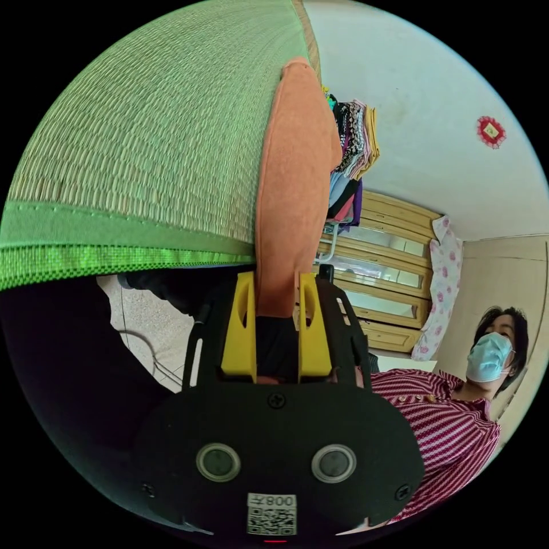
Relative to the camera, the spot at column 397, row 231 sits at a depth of 172.5 centimetres.
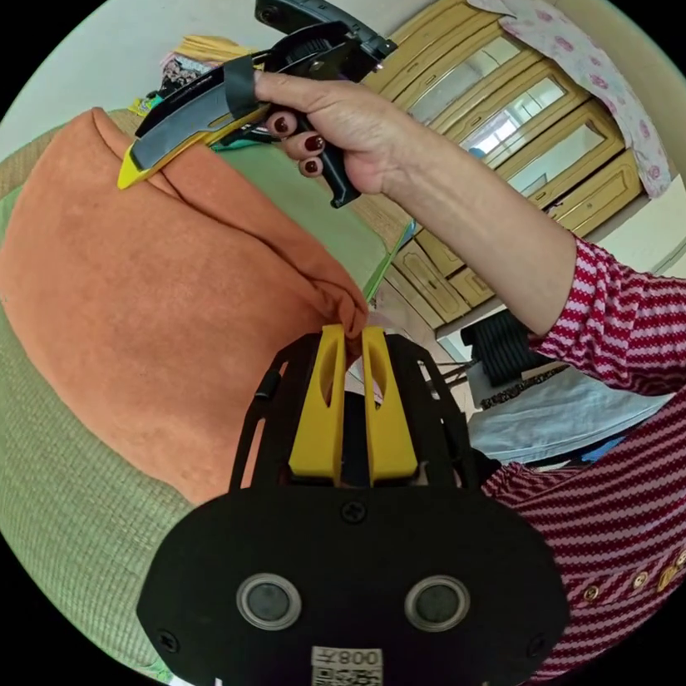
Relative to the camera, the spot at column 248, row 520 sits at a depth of 4.6 centimetres.
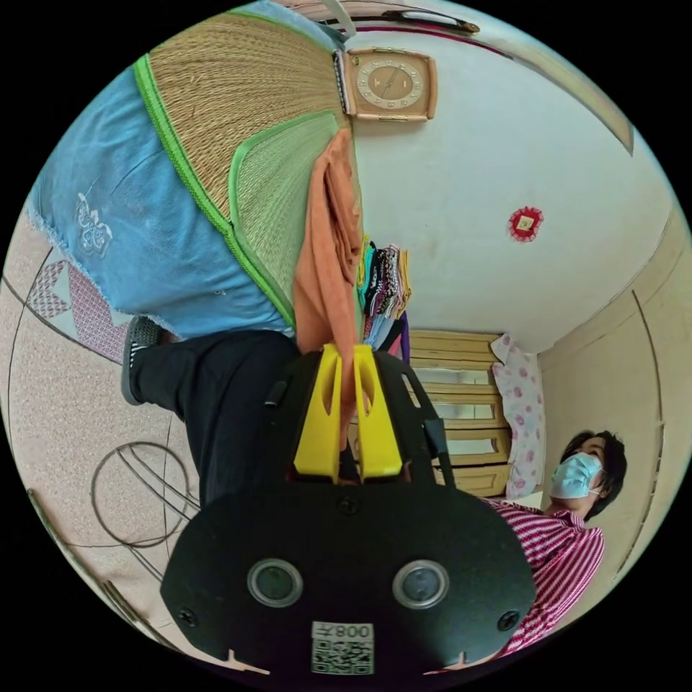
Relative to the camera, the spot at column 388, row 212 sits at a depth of 122.5 centimetres.
